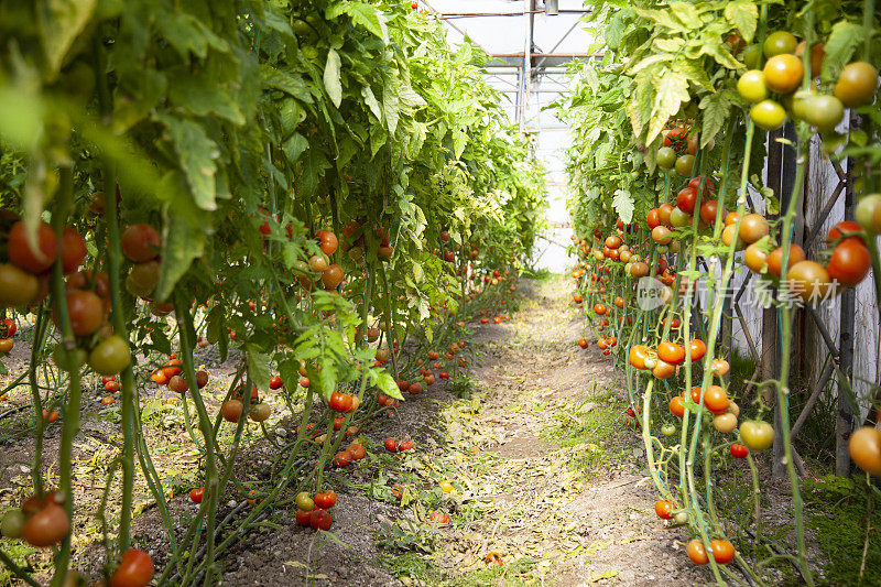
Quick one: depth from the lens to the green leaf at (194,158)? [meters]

About 0.782 meters from the camera.

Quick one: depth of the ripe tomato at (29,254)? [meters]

About 0.800 meters from the camera.

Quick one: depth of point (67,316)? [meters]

About 0.840 meters from the camera.

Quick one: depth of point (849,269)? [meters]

About 0.984 meters from the camera.

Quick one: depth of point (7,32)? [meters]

About 0.657 meters from the camera.

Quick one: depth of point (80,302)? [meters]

About 0.853 meters from the camera.

